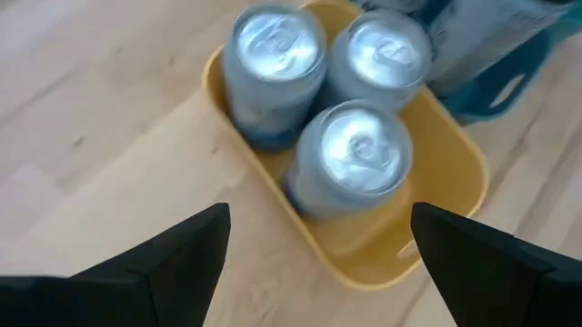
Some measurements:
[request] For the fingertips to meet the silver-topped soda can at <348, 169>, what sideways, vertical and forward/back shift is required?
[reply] right: 0.019 m, then up: 0.000 m, then forward: 0.050 m
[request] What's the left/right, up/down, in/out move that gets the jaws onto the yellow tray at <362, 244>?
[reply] right: 0.052 m, then down: 0.103 m, then forward: 0.131 m
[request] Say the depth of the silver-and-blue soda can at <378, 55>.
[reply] 0.178 m
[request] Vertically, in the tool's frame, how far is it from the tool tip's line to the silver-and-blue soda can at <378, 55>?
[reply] up: 0.058 m
